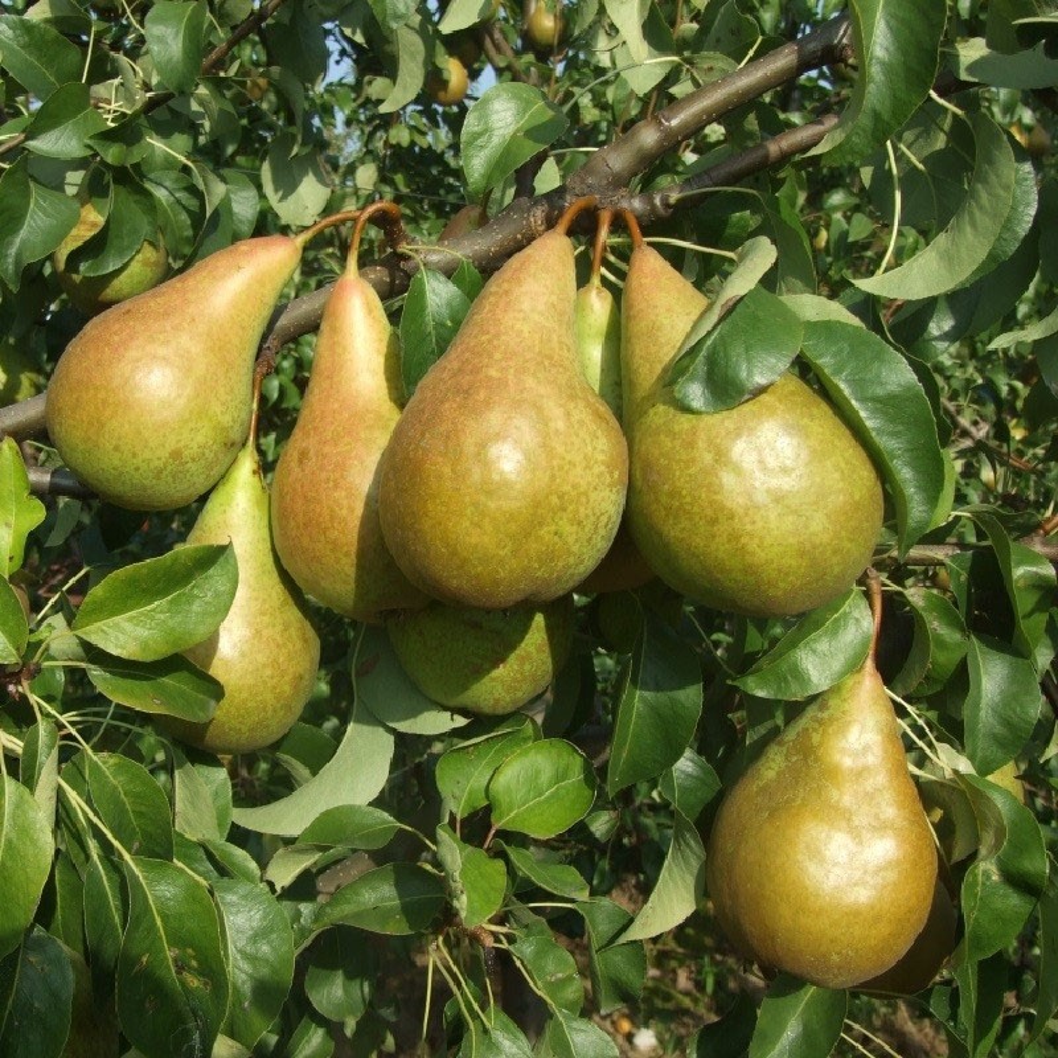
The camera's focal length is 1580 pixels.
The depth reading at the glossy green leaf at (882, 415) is 18 inches.
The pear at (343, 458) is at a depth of 20 inches.
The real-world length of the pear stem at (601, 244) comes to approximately 1 inch.
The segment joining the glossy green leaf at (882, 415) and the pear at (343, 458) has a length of 7 inches.
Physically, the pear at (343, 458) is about 5 inches in length.
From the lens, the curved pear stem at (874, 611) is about 21 inches away.
